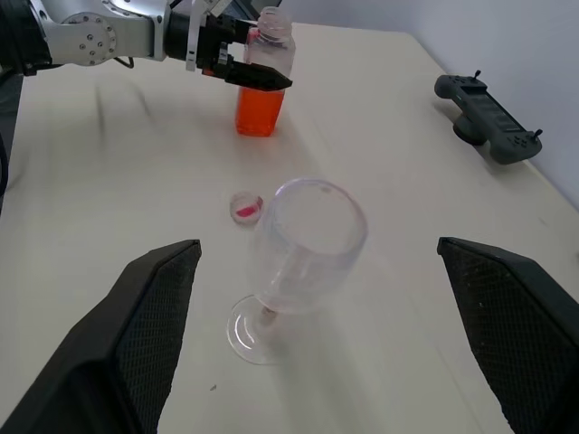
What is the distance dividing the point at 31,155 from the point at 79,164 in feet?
0.166

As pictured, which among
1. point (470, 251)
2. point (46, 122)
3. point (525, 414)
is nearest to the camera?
point (525, 414)

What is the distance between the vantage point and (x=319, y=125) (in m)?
0.553

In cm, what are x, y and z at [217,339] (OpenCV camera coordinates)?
(-5.9, 10.8, 31.4)

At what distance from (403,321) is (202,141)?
1.064ft

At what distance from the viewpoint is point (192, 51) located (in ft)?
1.311

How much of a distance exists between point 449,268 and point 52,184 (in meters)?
0.400

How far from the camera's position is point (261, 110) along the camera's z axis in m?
0.469

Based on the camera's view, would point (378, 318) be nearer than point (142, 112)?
Yes

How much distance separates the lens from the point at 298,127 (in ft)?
1.757

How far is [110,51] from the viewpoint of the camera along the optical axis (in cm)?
38.1

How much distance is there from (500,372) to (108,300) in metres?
0.082

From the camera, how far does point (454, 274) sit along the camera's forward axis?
0.097 m

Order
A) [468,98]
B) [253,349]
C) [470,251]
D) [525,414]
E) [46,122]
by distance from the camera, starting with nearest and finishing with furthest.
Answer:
[525,414], [470,251], [253,349], [46,122], [468,98]

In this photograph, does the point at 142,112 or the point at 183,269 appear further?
the point at 142,112

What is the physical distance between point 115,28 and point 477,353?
16.73 inches

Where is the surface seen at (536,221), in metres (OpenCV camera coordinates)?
(0.384, 0.007, 0.538)

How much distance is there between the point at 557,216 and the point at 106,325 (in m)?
0.683

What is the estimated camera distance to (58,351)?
0.058 m

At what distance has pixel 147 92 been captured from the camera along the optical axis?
1.639 ft

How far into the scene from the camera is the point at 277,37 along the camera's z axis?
40.6cm

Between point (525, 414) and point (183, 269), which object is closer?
point (525, 414)

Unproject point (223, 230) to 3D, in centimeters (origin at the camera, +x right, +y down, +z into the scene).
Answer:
(-6.6, 1.4, 38.6)
